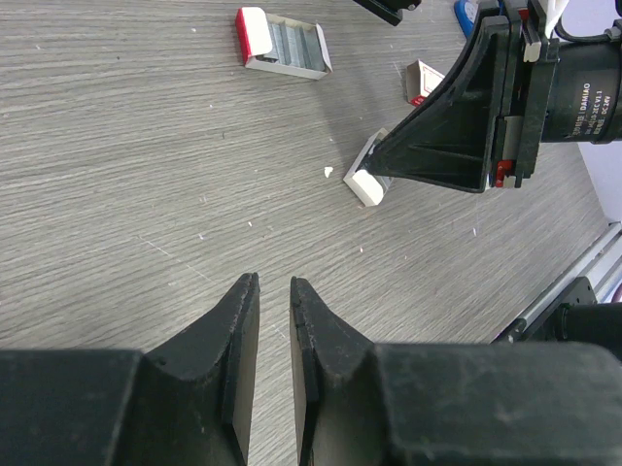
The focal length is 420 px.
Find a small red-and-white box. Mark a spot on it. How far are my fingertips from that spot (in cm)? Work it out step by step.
Where the fingertips would meet: at (272, 286), depth ≈ 14.9 cm
Small red-and-white box: at (424, 78), depth ≈ 38.2 cm
Forward = object depth - fingertip depth = 38.2 - 14.9 = 23.3 cm
Right of the fingertips ≈ 13.4 cm
Down from the fingertips ≈ -16.2 cm
Distance = sqrt(forward^2 + right^2 + down^2) = sqrt(23.3^2 + 13.4^2 + (-16.2)^2) = 31.4 cm
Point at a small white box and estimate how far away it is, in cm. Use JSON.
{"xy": [284, 49], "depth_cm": 30.0}
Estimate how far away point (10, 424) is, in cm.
3.0
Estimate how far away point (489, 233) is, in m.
0.42
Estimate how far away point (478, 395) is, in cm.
3.2
